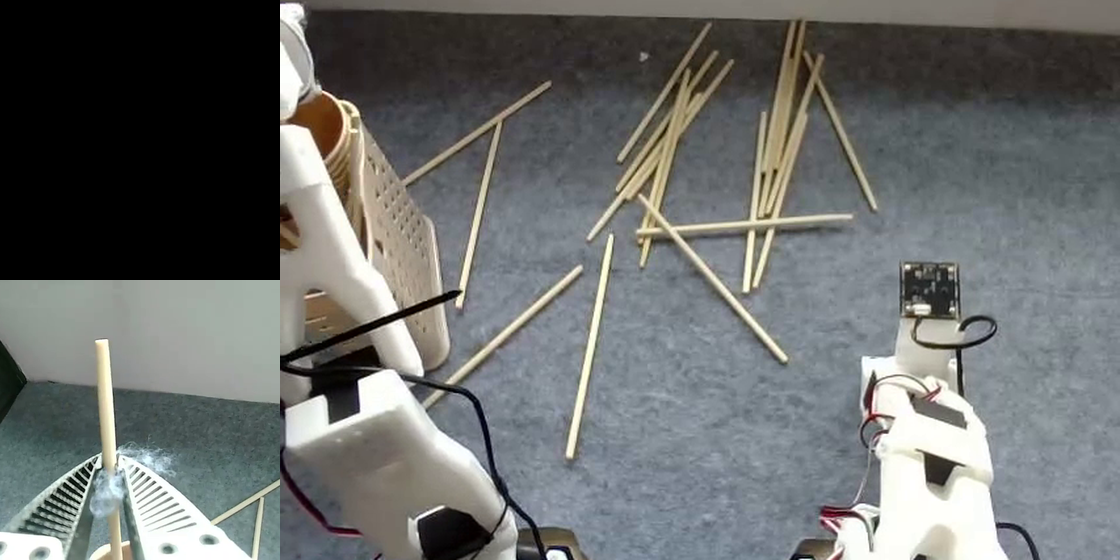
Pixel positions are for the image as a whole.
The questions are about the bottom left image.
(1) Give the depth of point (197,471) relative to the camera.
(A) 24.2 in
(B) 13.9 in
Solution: B
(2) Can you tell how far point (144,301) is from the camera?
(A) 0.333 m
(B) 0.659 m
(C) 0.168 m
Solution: A
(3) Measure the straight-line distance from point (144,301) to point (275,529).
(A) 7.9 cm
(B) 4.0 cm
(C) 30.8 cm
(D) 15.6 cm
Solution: C
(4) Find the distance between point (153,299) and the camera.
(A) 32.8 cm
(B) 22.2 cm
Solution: A
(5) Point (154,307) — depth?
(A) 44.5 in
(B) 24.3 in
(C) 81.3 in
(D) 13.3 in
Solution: D
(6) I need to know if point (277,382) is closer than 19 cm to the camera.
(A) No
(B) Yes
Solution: A
